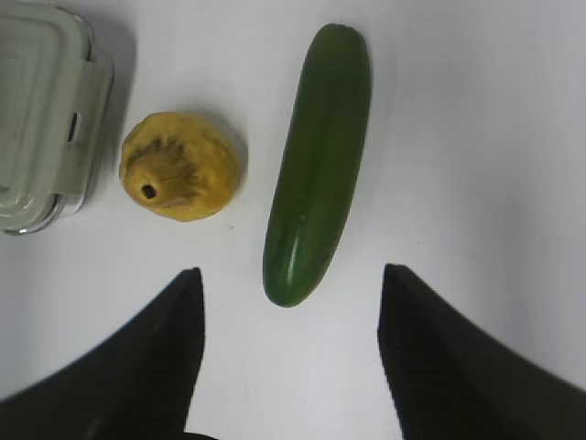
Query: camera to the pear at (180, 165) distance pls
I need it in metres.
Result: 0.251
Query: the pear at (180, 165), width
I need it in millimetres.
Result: 72
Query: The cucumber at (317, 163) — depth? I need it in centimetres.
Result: 26.3
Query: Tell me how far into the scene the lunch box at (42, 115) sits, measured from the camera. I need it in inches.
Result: 10.8
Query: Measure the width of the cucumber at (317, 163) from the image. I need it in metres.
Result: 0.047
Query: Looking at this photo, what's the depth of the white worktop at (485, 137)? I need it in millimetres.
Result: 282
